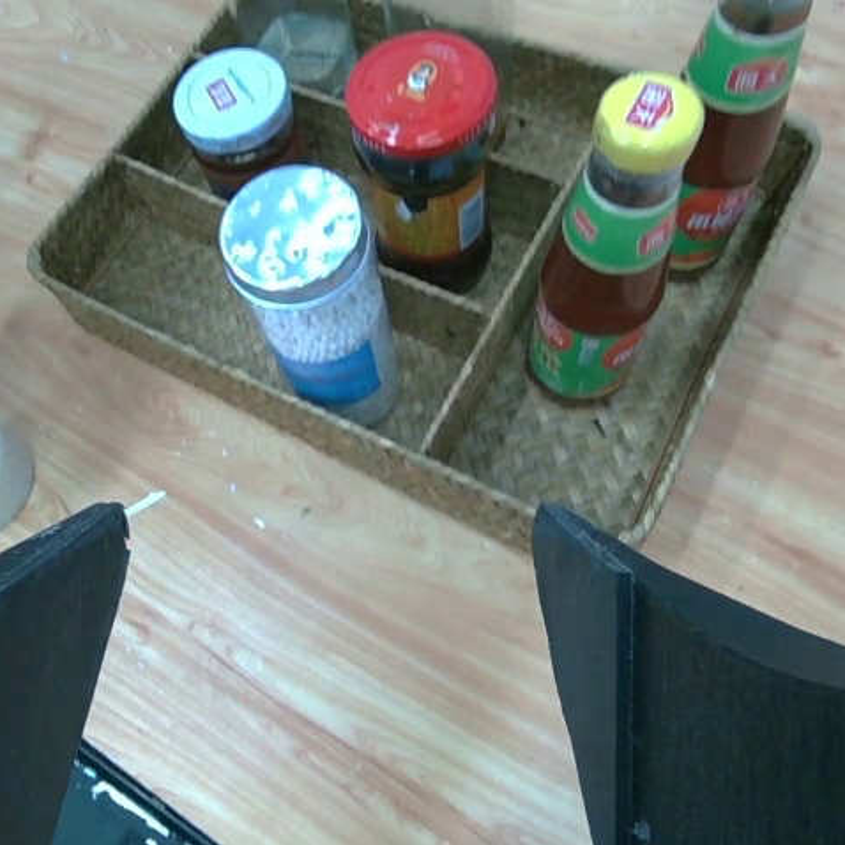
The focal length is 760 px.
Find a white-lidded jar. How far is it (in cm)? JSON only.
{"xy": [294, 228], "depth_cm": 28.7}
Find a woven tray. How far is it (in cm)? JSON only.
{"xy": [481, 449], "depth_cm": 40.4}
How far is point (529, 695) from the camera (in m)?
0.357
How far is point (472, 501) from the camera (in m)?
0.347
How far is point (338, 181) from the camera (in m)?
0.293
